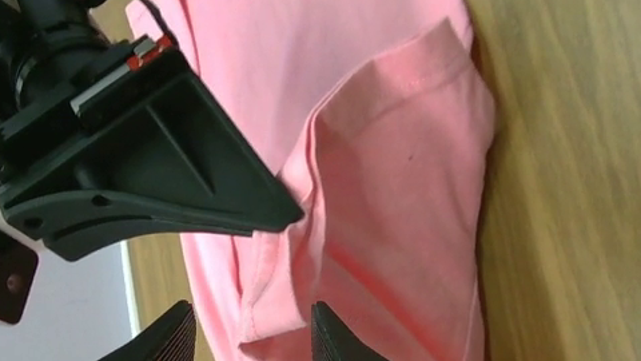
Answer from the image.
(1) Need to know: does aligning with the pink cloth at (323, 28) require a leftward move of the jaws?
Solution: no
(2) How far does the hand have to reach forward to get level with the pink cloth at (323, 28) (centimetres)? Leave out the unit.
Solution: 23.7
